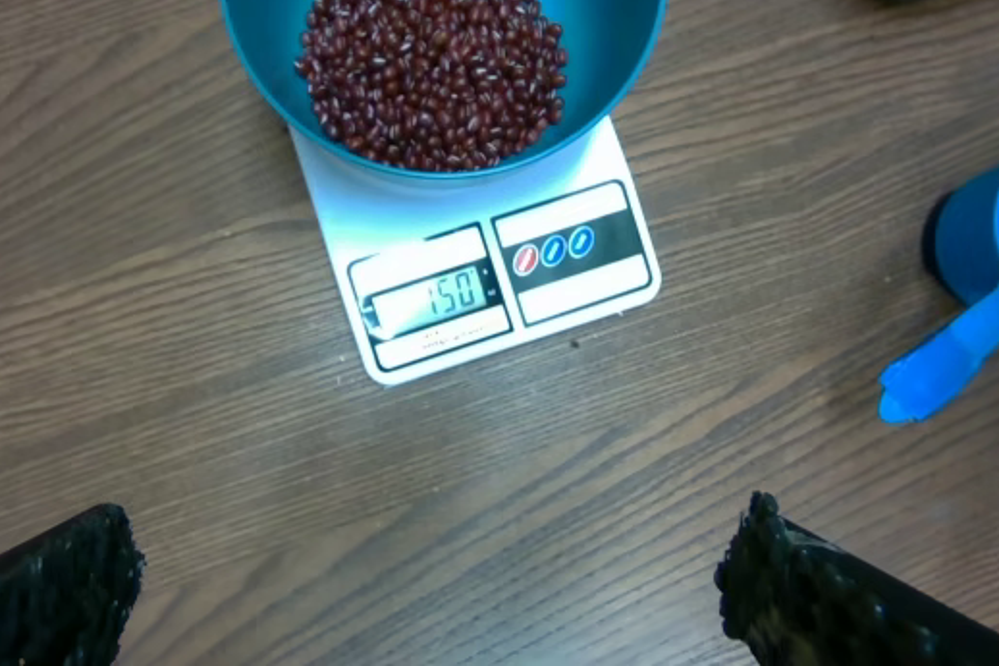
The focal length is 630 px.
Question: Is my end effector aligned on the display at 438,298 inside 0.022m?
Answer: No.

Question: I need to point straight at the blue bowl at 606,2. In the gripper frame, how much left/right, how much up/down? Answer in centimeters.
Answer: 7.1 to the right, 7.7 up

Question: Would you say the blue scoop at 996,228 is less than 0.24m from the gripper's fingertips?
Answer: No.

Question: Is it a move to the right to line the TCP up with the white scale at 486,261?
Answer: Yes.

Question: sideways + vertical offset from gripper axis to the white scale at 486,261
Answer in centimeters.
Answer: 2.1 to the right, 3.5 down

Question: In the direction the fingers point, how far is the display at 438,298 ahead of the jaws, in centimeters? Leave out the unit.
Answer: 20.6

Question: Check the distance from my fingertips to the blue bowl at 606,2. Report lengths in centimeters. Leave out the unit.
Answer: 25.7

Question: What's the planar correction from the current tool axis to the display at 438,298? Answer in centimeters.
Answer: 0.2 to the left, 5.1 down

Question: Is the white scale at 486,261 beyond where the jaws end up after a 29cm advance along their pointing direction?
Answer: No.

